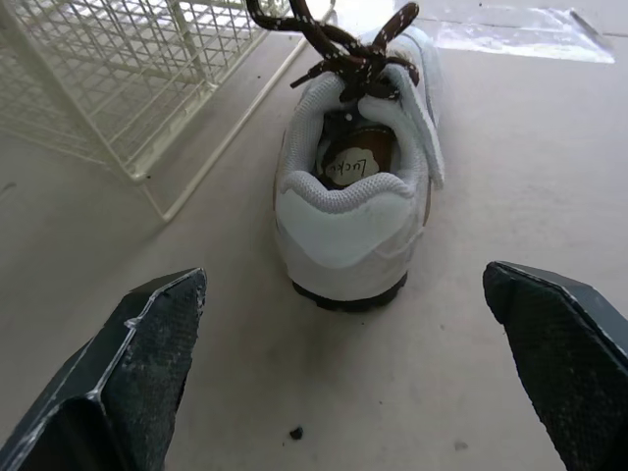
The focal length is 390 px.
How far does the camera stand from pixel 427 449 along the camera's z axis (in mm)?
133

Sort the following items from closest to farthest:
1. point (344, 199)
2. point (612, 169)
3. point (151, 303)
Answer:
point (151, 303), point (344, 199), point (612, 169)

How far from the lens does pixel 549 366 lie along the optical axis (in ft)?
0.245

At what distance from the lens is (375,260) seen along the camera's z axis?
13.3 centimetres

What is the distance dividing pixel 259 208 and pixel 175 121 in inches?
3.64

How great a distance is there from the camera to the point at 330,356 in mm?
154

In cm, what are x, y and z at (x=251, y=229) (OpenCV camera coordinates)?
(-3.1, -0.4, 19.1)

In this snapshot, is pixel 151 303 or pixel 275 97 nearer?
pixel 151 303

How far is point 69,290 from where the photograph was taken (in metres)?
0.183

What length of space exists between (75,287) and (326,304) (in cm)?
12.2

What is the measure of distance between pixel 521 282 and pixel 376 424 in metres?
0.084

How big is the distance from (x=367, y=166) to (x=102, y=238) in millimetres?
144

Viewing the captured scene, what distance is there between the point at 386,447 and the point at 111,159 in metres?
0.160

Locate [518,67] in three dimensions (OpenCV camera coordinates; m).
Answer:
(0.127, -0.106, 0.235)

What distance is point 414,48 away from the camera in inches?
7.27

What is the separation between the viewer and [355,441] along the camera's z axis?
5.41 inches

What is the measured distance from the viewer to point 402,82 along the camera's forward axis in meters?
0.136

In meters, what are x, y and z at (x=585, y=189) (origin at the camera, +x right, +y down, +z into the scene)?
(0.131, -0.023, 0.182)

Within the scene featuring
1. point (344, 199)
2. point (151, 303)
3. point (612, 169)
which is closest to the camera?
point (151, 303)

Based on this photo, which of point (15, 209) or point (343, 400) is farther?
point (15, 209)

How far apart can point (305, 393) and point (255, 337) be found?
0.031 m

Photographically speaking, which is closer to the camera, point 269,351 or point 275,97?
point 269,351

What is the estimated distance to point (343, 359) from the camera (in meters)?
0.153
